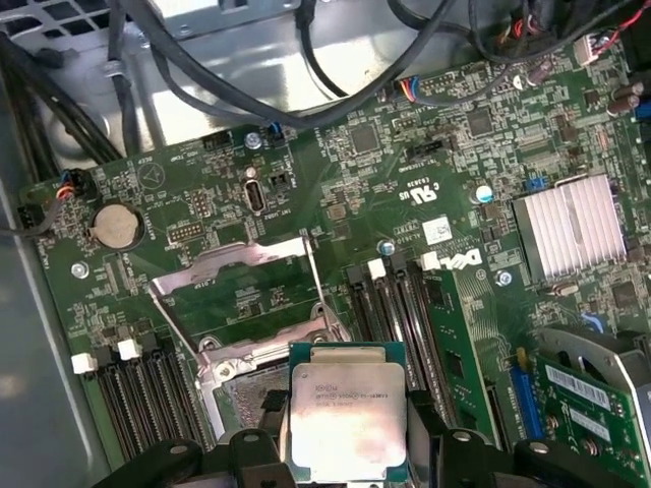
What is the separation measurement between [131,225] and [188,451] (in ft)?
0.37

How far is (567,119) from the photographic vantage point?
0.665ft

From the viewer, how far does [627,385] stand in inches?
5.37

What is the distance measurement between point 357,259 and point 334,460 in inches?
3.49

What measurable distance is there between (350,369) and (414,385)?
0.202ft

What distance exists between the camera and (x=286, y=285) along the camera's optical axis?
0.20 m

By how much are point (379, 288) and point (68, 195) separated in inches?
5.94

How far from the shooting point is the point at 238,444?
0.11m

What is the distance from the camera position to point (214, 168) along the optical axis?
19.1 centimetres

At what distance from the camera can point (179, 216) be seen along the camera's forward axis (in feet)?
0.62

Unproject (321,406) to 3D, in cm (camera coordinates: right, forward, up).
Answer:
(0.0, 14.7, -5.8)

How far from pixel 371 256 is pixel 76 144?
0.515 ft

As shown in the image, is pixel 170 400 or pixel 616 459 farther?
pixel 170 400

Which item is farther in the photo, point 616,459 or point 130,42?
point 130,42

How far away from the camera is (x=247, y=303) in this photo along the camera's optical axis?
0.19 meters

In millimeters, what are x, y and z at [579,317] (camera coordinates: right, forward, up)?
(132, 206, -36)

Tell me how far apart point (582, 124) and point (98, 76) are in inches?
9.69

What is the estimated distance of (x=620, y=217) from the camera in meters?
0.21

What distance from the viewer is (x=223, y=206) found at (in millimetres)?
192

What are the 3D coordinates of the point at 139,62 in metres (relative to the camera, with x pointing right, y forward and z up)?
(-0.092, 0.200, 0.093)

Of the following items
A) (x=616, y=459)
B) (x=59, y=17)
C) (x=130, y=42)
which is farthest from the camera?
(x=130, y=42)

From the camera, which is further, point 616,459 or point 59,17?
point 59,17

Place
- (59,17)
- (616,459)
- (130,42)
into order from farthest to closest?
(130,42) → (59,17) → (616,459)
